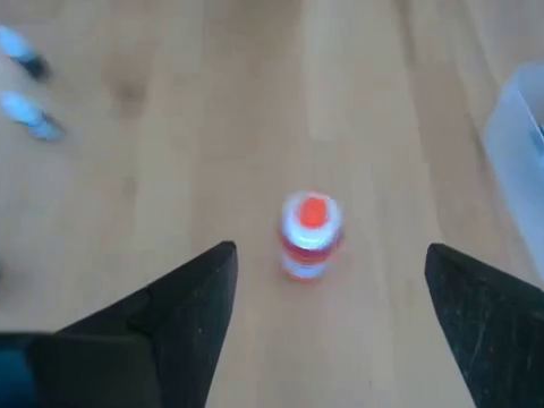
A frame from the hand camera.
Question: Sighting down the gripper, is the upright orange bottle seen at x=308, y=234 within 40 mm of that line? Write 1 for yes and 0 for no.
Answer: 1

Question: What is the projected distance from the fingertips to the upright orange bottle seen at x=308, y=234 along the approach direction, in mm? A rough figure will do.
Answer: ~71 mm

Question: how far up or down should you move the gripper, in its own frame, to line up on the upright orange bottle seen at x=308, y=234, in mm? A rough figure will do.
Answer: down 24 mm

